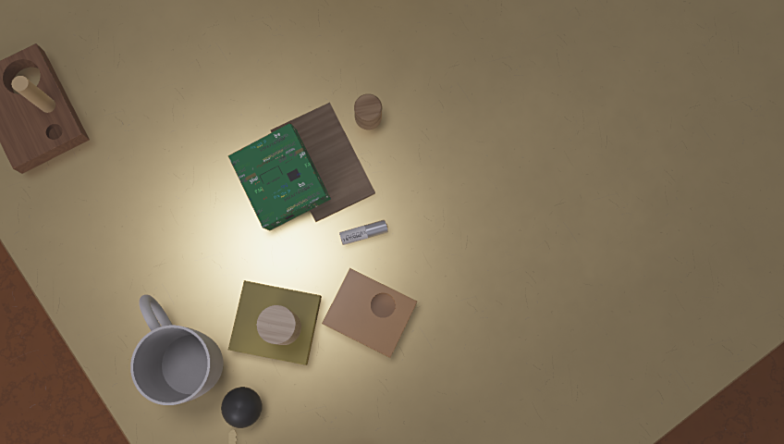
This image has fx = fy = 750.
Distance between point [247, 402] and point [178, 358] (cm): 9
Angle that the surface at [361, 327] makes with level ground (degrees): 0
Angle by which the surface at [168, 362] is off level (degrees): 0
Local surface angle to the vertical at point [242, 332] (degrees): 90
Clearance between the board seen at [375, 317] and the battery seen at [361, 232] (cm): 3
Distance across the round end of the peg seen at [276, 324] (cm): 4
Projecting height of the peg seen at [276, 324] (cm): 6
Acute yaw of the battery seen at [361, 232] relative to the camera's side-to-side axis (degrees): 16
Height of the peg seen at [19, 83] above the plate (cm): 6
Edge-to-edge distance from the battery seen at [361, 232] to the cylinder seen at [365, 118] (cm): 10
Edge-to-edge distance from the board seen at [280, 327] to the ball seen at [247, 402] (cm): 3
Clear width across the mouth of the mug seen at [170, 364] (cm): 7
